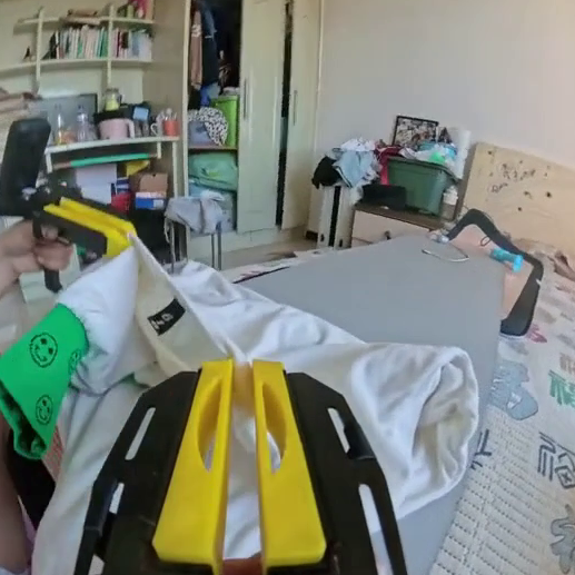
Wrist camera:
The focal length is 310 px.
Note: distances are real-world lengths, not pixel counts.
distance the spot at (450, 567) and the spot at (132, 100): 337 cm
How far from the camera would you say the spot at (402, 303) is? 66 cm
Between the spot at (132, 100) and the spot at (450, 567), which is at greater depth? The spot at (132, 100)
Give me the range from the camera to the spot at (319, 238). 275 cm
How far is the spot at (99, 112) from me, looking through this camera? 199 cm
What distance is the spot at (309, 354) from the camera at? 32 cm
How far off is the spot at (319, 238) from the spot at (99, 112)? 205 cm
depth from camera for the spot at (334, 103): 294 cm
